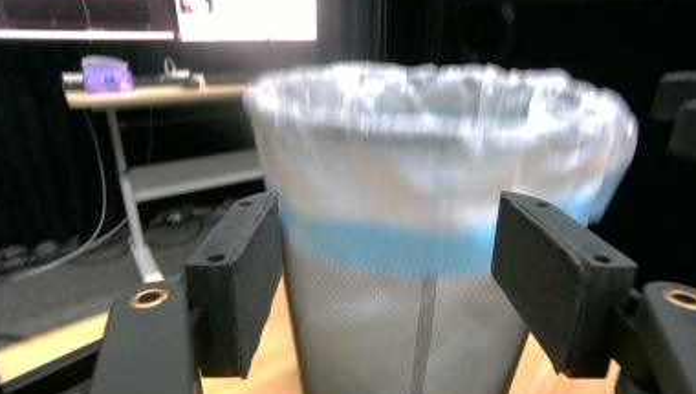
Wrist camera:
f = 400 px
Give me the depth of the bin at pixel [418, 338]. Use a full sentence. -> The image puts the bin at pixel [418, 338] at a depth of 245 mm.
